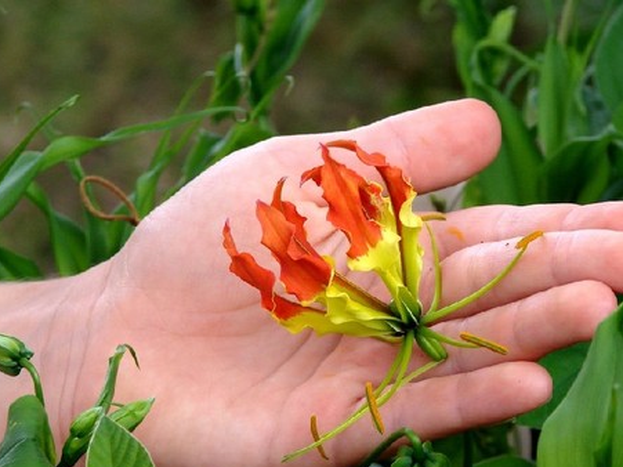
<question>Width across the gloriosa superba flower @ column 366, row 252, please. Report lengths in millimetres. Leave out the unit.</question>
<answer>71</answer>
